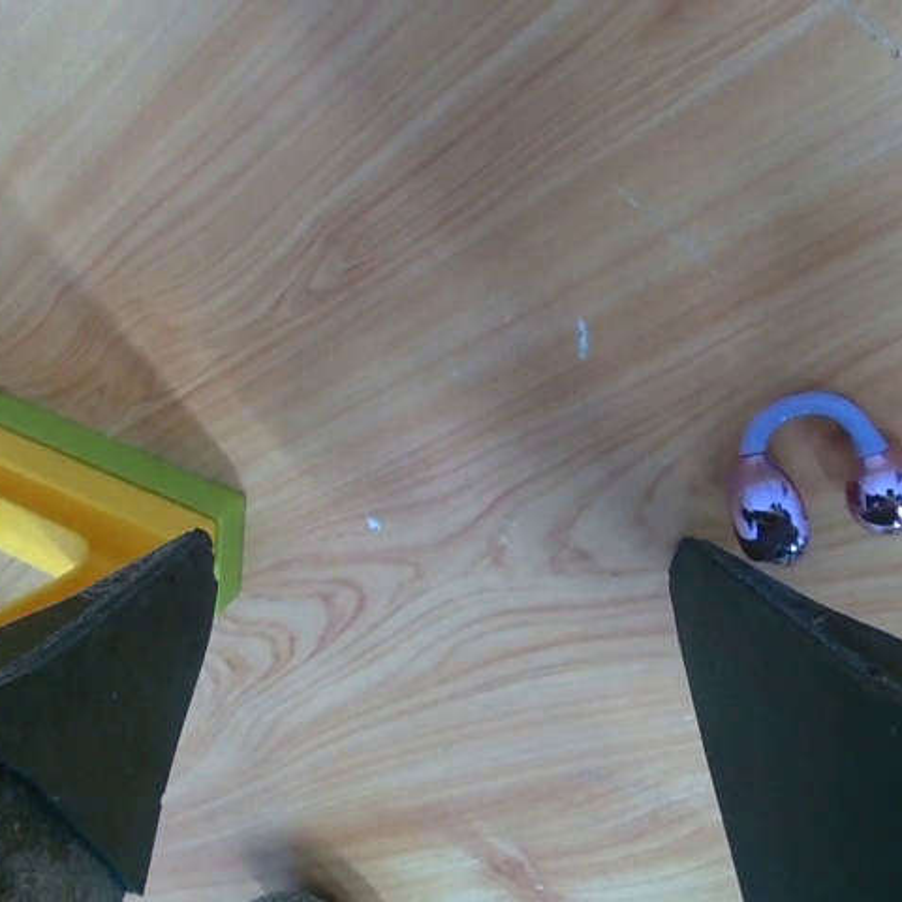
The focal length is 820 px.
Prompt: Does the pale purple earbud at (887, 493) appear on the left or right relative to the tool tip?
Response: right

